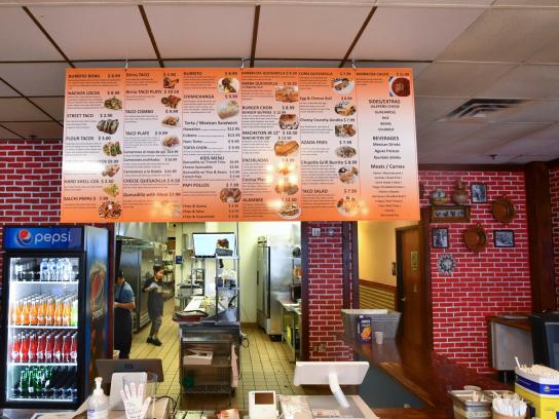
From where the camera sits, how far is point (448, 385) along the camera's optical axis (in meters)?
3.19

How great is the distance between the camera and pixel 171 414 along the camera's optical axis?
7.24 feet

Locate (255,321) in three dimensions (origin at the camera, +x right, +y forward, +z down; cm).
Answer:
(-70, 1083, 300)

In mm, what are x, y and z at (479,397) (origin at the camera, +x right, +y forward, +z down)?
(1037, 2296, 1005)

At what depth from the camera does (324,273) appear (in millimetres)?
6190

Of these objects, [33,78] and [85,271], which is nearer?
[33,78]

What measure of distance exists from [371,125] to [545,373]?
1793 mm

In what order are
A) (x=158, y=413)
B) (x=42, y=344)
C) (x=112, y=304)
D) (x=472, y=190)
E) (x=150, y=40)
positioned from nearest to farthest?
1. (x=158, y=413)
2. (x=150, y=40)
3. (x=42, y=344)
4. (x=112, y=304)
5. (x=472, y=190)

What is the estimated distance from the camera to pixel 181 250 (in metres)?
12.4

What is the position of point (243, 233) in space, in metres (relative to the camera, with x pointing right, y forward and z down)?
(-1.05, 11.04, 0.67)

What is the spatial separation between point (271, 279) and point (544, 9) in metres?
7.37

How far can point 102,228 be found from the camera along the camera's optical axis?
172 inches

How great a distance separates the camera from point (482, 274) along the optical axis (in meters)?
6.60

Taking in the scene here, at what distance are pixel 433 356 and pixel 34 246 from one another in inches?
155

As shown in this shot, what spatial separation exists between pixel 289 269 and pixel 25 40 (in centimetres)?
734

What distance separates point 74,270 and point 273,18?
9.91 feet

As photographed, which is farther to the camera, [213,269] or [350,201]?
[213,269]

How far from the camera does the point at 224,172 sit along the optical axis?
9.52 feet

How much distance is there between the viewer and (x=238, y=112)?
2960mm

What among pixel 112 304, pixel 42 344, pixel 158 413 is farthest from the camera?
pixel 112 304

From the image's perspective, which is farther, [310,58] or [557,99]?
[557,99]

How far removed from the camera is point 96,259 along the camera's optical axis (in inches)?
162

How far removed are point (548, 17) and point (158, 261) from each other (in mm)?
9959
